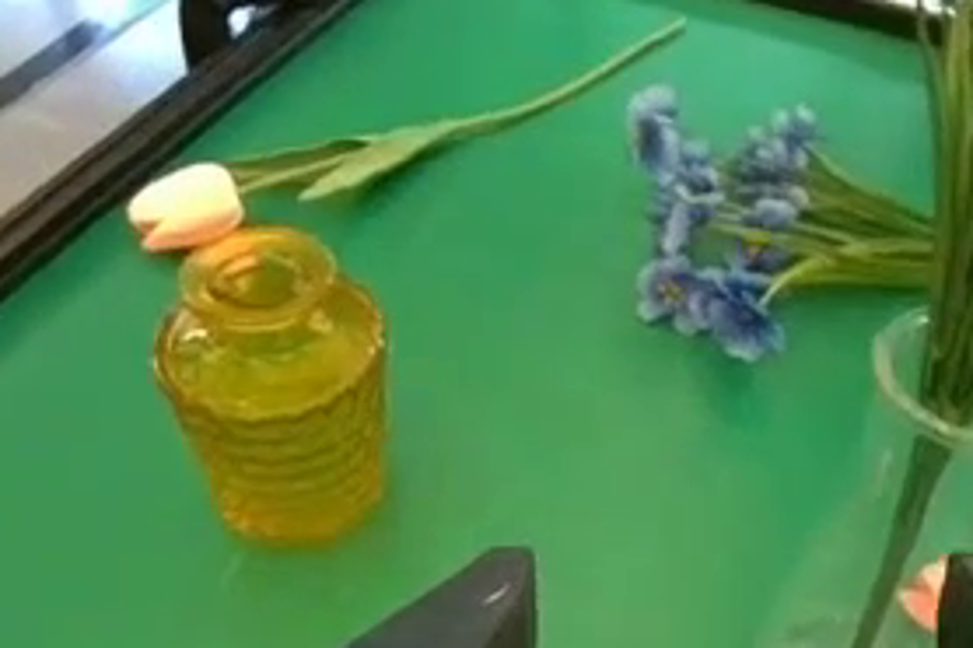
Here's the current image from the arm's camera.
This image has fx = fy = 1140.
Toward the yellow vase: must the blue flower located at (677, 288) shift left or right in the frame?

left

Is the yellow vase too wide to fit between gripper fingers opened all the way to 1.9 inches? (yes/no)

yes

